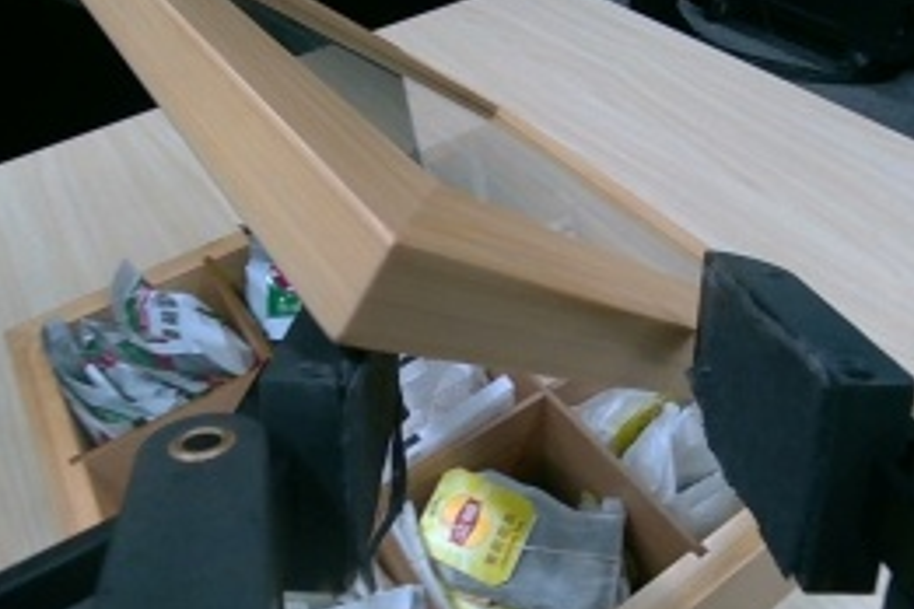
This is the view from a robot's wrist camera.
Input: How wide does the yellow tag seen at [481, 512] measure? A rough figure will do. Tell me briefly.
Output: Around 3 cm across.
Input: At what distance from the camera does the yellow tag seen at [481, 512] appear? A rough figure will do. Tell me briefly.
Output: Looks like 24 cm.
